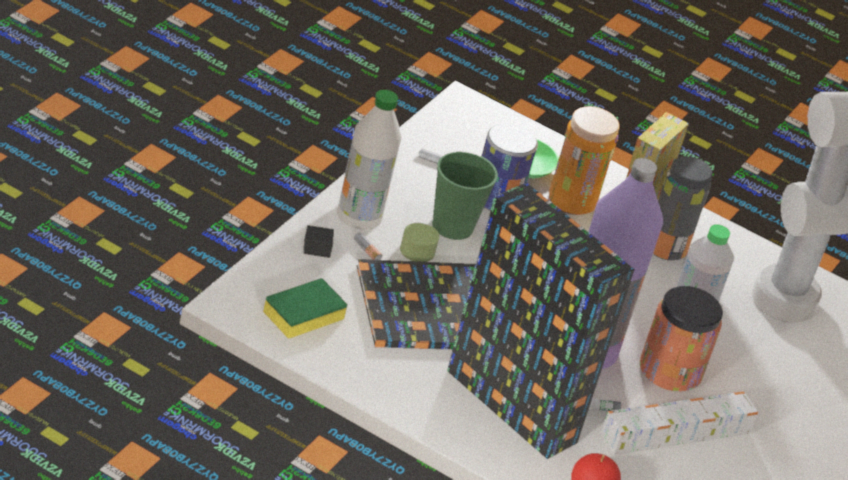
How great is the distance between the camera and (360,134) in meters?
3.222

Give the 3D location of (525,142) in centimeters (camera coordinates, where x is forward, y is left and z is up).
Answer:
(334.9, -14.3, 13.7)

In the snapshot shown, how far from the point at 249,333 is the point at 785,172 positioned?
207.9cm

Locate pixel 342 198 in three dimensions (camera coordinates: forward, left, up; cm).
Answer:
(329.4, 11.3, 5.7)

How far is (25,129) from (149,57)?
1.202ft

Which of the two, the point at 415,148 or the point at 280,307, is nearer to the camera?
the point at 280,307

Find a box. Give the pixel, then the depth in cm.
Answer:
(538, 319), 294.1 cm

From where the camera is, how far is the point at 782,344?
3290mm

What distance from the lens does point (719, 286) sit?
3275 mm

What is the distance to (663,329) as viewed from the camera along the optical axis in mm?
3116

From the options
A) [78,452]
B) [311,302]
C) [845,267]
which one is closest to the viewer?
[311,302]

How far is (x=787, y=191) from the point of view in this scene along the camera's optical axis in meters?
3.261

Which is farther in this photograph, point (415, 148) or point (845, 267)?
point (845, 267)

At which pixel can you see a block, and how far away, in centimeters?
(318, 241), 322.2 centimeters

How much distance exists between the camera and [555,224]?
2906 mm

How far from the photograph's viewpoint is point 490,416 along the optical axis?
10.031 ft

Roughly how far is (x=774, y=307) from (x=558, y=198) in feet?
1.136

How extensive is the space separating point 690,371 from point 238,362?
120.0 centimetres

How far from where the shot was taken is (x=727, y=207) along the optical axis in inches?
187.97
